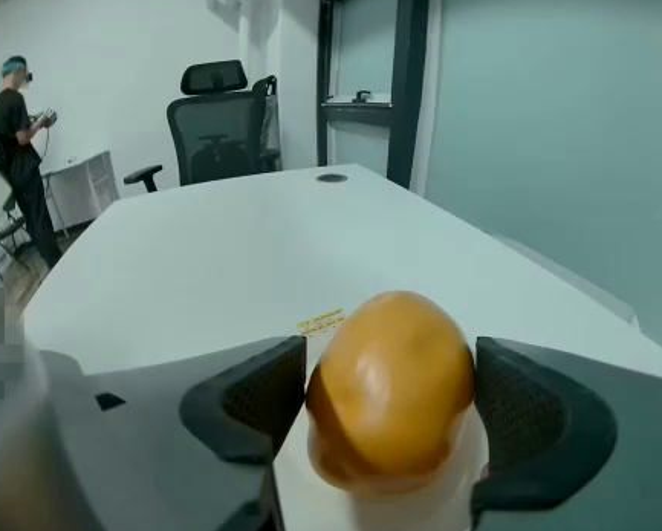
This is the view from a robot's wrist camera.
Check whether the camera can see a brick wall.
No.

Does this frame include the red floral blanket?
No.

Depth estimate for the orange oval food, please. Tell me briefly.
72 millimeters, roughly.

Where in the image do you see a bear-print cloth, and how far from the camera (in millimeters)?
I'd need a view that shows the bear-print cloth, and this one doesn't.

